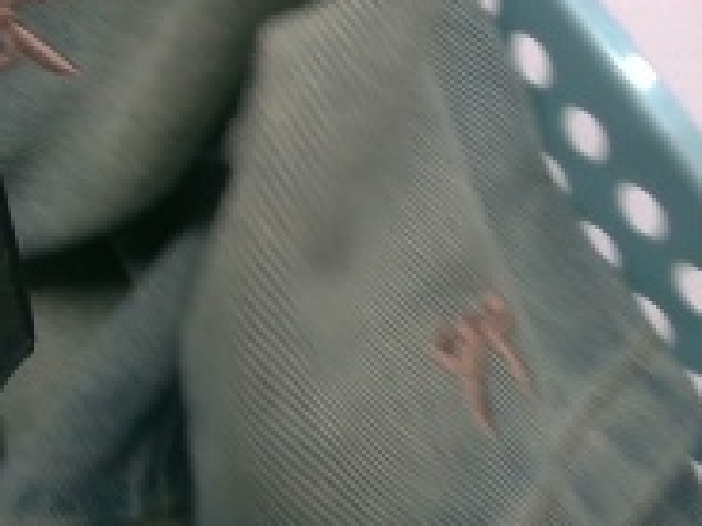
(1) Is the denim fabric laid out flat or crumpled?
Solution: Crumpled
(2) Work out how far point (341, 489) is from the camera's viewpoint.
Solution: About 94 millimeters.
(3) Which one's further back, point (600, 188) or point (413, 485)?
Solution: Point (600, 188).
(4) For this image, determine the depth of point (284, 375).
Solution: About 95 millimeters.
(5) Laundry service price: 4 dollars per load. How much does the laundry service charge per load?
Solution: The laundry service charges 4 dollars per load.
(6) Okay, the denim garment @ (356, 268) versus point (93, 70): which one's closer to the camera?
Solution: The denim garment @ (356, 268).
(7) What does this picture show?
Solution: It shows a blurry close-up of denim fabric with small pinkish bow designs, lying in a teal basket with round holes.
